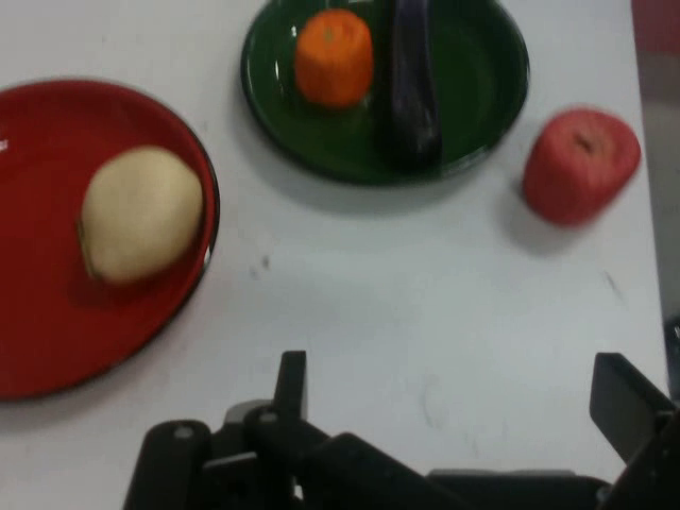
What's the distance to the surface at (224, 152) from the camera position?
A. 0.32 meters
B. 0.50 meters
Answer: B. 0.50 meters
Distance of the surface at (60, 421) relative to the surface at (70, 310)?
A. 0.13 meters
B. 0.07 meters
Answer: B. 0.07 meters
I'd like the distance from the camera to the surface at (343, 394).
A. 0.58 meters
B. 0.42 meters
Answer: B. 0.42 meters
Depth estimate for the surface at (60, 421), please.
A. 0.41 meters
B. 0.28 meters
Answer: A. 0.41 meters
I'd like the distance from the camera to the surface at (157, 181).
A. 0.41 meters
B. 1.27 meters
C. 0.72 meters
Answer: A. 0.41 meters
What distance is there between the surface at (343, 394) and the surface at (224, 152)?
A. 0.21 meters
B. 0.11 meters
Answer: A. 0.21 meters
